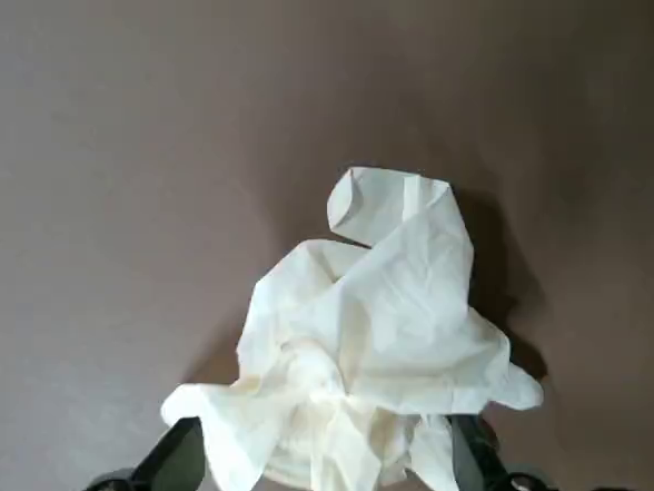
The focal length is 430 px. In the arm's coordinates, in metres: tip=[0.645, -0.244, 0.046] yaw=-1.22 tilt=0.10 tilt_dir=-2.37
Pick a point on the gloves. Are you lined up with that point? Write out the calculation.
Gloves: at (354, 345)
Going straight down, the gripper lands at: (331, 409)
Error right in the picture ≈ 0.008 m
Error up in the picture ≈ 0.028 m
Picture right, in the arm's axes = (cos(yaw), sin(yaw)) = (cos(-1.22), sin(-1.22)) = (0.344, -0.939)
Picture up, in the arm's axes = (-sin(yaw), cos(yaw)) = (0.939, 0.344)
Move = error right · picture right + error up · picture up = 0.008 · (0.344, -0.939) + 0.028 · (0.939, 0.344) = (0.029, 0.002) m
Target = tip + move = (0.645, -0.244) + (0.029, 0.002) = (0.674, -0.242) m
Distance to move = √(0.029² + 0.002²) = 0.029 m
Lined up (within 0.02 m)? 0.029 ≥ 0.02, so no
